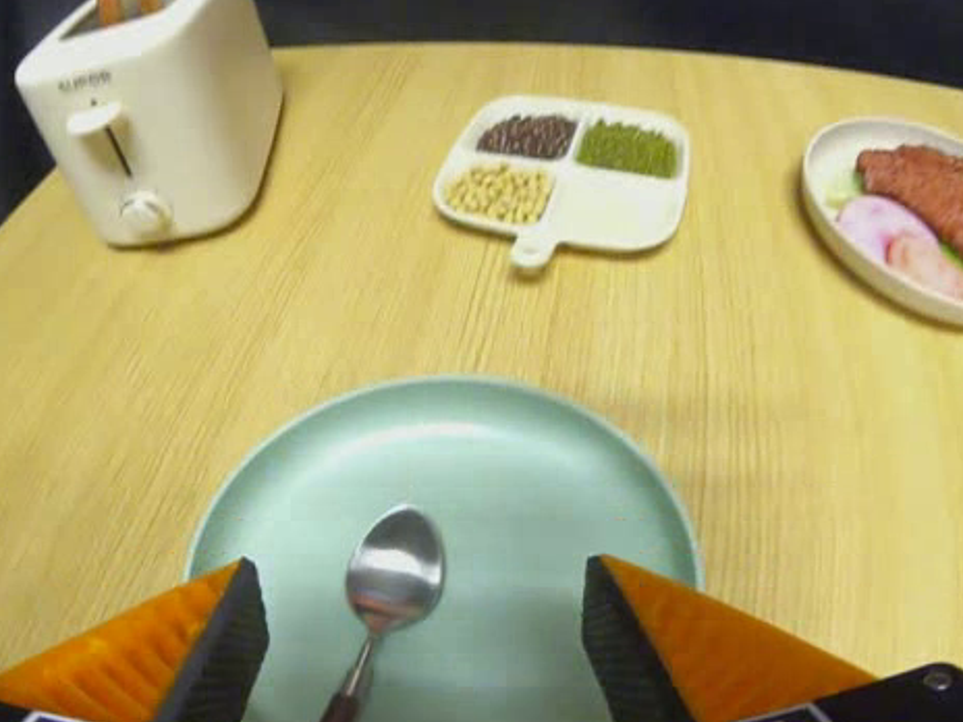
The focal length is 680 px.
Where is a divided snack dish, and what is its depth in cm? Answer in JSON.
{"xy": [615, 206], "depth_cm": 43.0}
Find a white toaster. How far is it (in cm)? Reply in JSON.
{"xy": [152, 92], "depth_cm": 36.9}
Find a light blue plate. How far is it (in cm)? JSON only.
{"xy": [540, 492], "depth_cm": 29.3}
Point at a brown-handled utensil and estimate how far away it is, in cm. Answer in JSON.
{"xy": [393, 579], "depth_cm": 26.2}
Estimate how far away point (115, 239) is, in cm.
46.8
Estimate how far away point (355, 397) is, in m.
0.319
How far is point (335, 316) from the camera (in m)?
0.408
